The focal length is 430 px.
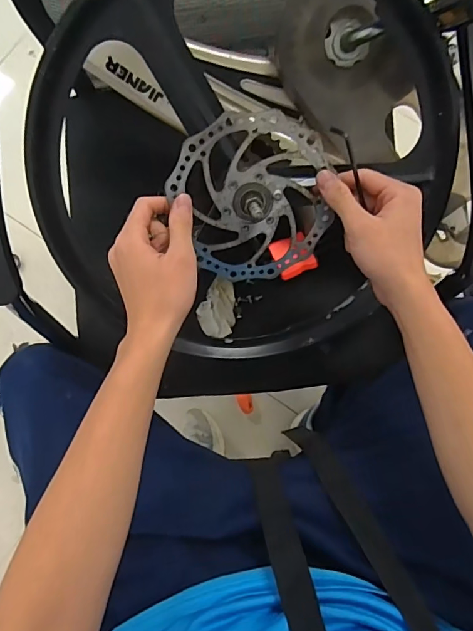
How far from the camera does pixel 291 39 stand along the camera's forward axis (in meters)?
0.43

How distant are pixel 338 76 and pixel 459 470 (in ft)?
1.26

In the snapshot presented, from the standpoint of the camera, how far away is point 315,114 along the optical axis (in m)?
0.46

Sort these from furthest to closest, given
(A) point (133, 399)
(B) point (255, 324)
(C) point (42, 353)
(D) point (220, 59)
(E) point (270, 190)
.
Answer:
(B) point (255, 324) → (C) point (42, 353) → (D) point (220, 59) → (E) point (270, 190) → (A) point (133, 399)

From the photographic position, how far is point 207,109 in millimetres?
399

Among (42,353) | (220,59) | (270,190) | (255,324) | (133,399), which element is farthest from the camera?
(255,324)

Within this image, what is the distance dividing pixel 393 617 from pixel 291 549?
10.2 cm

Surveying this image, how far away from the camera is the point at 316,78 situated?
0.45m

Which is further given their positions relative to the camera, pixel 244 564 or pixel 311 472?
pixel 311 472

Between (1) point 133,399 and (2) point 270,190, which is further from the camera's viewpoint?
(2) point 270,190

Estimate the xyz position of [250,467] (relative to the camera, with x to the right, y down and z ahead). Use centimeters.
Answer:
(1.5, 17.0, 48.5)

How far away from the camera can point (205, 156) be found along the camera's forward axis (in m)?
0.37

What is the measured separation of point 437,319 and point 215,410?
66.6 centimetres

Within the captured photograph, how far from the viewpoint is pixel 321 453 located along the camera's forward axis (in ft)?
1.65

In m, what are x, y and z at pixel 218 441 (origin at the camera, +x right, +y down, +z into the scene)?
(-0.037, 0.262, 0.898)

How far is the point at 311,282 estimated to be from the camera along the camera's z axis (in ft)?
1.93

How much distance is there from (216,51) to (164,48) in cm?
10.6

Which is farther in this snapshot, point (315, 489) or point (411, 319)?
point (315, 489)

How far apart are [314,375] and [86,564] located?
1.258ft

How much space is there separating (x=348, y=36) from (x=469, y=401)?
353 mm

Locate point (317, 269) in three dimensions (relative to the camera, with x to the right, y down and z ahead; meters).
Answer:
(0.106, -0.061, 0.583)

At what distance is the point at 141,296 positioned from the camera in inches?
14.09

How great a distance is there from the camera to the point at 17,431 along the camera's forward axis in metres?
0.50
